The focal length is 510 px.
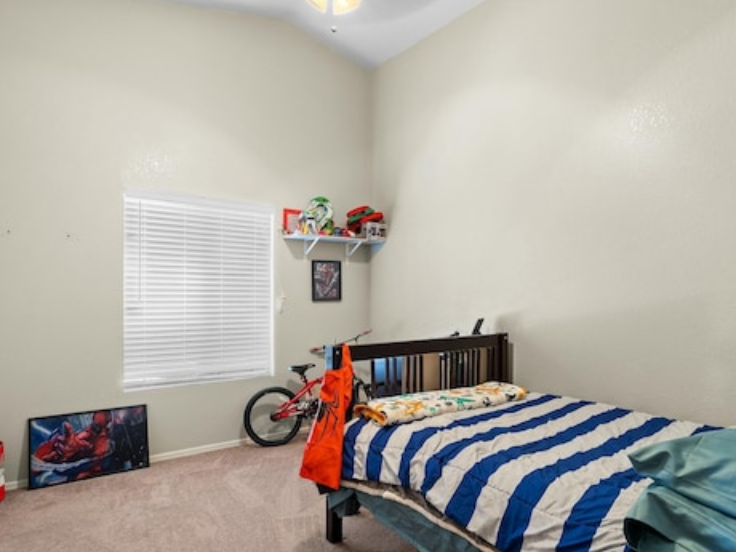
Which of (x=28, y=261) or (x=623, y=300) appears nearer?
(x=623, y=300)

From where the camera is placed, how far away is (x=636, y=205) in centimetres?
255

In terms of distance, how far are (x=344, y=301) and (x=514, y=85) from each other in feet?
6.86

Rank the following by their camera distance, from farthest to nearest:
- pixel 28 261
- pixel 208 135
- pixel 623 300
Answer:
pixel 208 135 → pixel 28 261 → pixel 623 300

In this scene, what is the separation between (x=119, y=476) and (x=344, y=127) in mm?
3057

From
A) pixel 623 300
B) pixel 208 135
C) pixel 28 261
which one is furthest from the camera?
pixel 208 135

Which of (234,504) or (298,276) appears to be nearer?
(234,504)

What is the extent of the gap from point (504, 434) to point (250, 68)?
10.5 ft

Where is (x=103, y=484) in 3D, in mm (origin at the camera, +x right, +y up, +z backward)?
(-1589, -1252, -3094)

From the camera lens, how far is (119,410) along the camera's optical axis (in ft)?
11.0

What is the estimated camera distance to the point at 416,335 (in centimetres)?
392

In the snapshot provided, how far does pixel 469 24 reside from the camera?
353 centimetres

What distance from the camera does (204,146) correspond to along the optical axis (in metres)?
3.68

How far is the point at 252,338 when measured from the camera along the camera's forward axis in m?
3.90

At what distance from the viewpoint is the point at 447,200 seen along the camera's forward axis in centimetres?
366

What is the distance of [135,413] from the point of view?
11.1ft

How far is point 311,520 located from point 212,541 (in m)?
0.48

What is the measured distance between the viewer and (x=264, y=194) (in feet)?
12.9

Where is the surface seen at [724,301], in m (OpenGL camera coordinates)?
(1.57, -0.11, -2.20)

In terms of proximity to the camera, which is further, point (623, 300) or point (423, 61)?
point (423, 61)

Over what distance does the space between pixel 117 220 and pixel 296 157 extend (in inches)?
54.8

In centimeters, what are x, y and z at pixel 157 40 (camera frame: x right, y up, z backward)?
(-141, 157, -354)

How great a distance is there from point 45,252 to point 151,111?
1.13m
